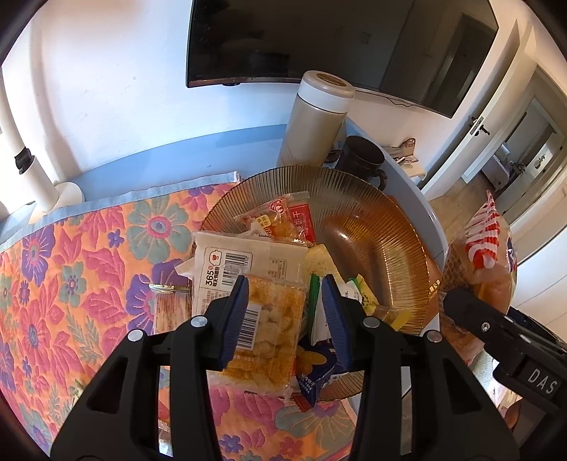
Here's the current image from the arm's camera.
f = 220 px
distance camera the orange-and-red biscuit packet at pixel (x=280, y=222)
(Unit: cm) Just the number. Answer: 25.3
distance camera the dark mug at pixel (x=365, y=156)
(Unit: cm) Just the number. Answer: 34.4
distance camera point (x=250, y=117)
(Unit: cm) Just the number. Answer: 43.2
